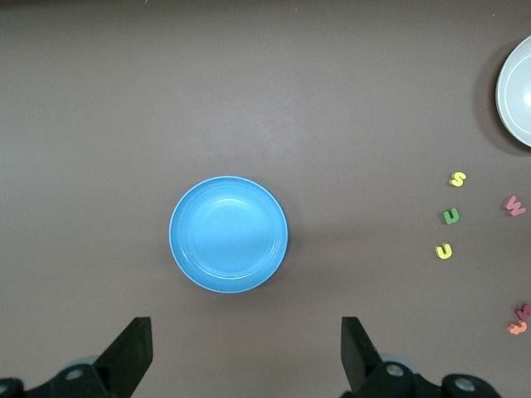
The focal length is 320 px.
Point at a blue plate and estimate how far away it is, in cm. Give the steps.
Position in the image: (227, 224)
Edge pixels: (169, 234), (287, 234)
Size in pixels = 287 − 169 = 118 px
True size ≈ 19.6 cm
Depth = focal length × true size / size in pixels = 320 × 19.6 / 118 = 53.2 cm
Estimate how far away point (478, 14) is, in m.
0.53
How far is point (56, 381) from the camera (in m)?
0.10
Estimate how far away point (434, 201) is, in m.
0.56
